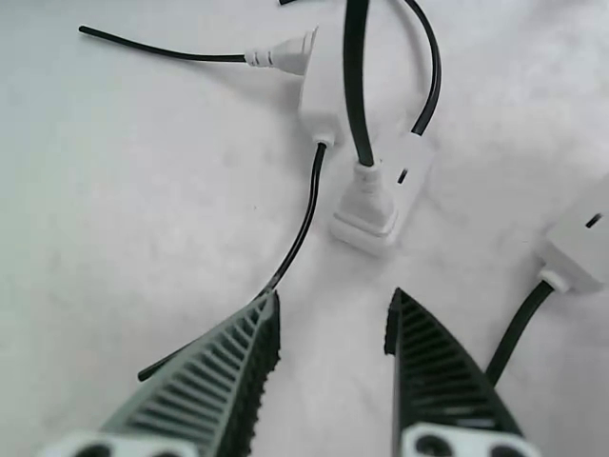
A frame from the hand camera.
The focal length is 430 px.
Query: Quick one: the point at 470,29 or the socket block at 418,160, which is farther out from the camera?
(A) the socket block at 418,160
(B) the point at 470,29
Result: (B) the point at 470,29
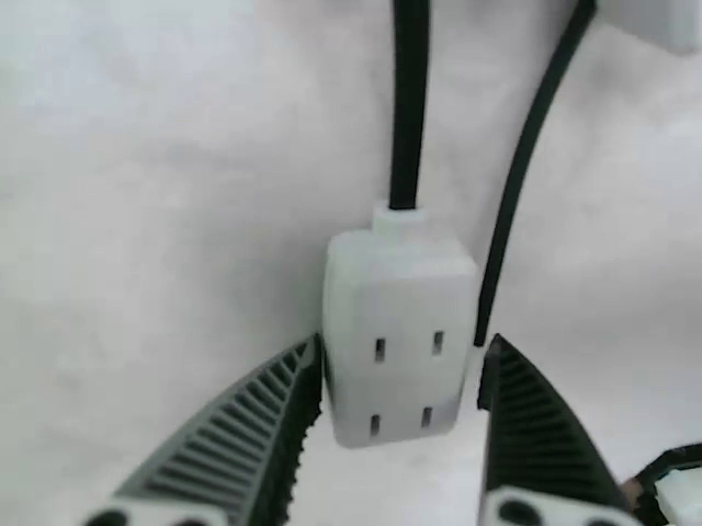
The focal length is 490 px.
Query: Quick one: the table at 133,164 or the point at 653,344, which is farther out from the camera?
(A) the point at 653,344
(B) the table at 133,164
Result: (A) the point at 653,344
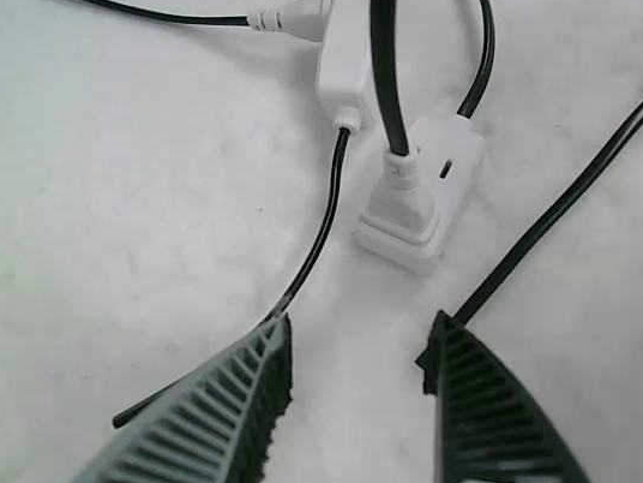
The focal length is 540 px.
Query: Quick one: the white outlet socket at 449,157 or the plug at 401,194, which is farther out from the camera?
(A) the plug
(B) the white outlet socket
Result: (B) the white outlet socket
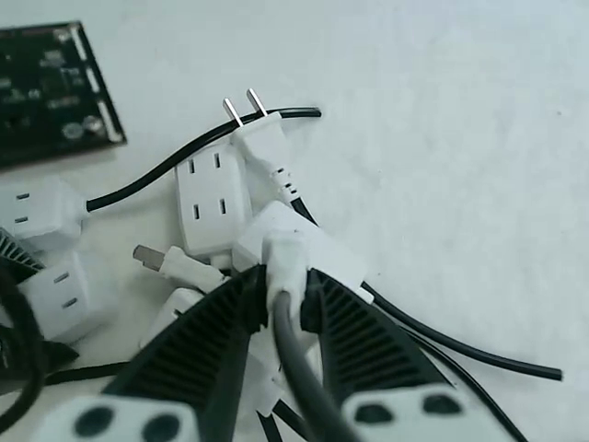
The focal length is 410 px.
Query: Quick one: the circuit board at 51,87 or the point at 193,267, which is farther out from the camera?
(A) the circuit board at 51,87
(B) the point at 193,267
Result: (A) the circuit board at 51,87
